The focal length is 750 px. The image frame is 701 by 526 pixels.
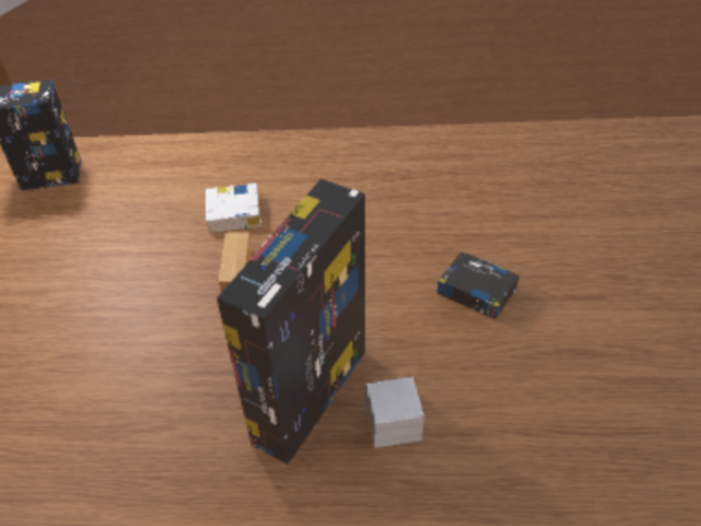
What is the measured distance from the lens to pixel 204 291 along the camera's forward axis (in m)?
1.06

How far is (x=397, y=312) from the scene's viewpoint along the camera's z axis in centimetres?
102.5

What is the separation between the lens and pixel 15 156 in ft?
3.85

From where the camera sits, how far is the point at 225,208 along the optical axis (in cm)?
114.0

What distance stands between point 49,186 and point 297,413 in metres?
0.67

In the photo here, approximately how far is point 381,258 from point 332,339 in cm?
27.1

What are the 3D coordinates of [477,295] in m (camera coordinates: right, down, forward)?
(0.166, 0.044, 1.006)

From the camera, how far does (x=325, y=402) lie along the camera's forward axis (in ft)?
2.97

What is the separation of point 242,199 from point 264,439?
1.425 feet

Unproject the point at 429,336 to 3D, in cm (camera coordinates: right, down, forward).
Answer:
(10.3, 9.7, 99.6)

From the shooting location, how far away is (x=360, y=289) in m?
0.88

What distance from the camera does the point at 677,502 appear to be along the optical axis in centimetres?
83.2

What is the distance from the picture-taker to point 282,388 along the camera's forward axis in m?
0.77

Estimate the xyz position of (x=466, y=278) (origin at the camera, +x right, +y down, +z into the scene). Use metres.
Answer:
(0.154, 0.022, 1.027)

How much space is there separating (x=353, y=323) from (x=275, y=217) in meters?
0.33

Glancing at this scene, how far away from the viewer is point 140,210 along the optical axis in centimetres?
118.2
